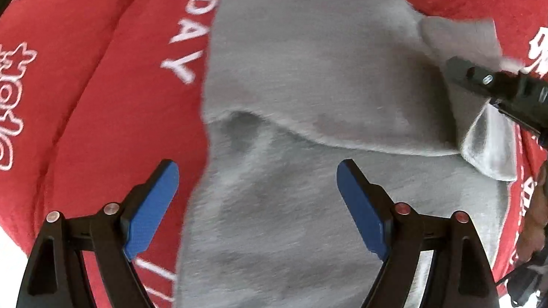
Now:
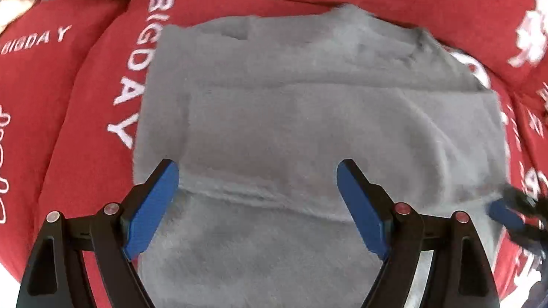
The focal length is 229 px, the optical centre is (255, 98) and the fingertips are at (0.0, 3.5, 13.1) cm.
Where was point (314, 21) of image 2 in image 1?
out of view
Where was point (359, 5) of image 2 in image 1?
out of view
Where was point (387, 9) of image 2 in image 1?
[425, 1]
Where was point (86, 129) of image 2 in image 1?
[132, 66]
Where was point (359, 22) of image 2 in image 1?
[400, 7]
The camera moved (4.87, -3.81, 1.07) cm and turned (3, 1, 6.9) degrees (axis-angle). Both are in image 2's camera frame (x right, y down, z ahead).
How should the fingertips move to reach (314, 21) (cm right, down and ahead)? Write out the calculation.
Same point in image 1: out of view, so can't triangulate
Estimated depth ≈ 22.7 cm
Right of the camera ≈ 6.2 cm
Down from the camera ≈ -8.1 cm
Offset = (right, down, depth) - fingertips = (6.2, -8.1, 22.7) - (0.0, 3.5, 13.1) = (6.2, -11.6, 9.6) cm
Between the fingers? no
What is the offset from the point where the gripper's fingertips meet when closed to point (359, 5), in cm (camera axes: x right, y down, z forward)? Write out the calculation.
Same point in image 1: out of view, so can't triangulate
Estimated depth ≈ 23.0 cm
Right of the camera ≈ 12.0 cm
Down from the camera ≈ -10.7 cm
Offset = (right, down, depth) - fingertips = (12.0, -10.7, 23.0) - (0.0, 3.5, 13.1) = (12.0, -14.2, 9.9) cm
Between the fingers? no
